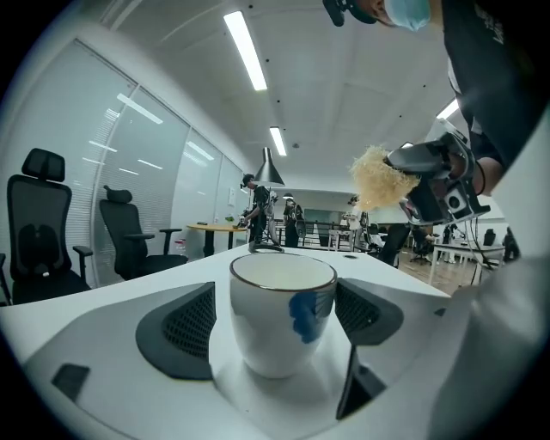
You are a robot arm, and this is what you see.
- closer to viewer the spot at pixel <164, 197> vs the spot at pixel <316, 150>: the spot at pixel <164, 197>
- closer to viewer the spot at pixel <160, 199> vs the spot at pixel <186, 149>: the spot at pixel <160, 199>
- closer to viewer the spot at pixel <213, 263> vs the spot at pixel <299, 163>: the spot at pixel <213, 263>
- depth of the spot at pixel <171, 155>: 1.5 m
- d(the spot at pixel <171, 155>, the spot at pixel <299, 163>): 4.2 m
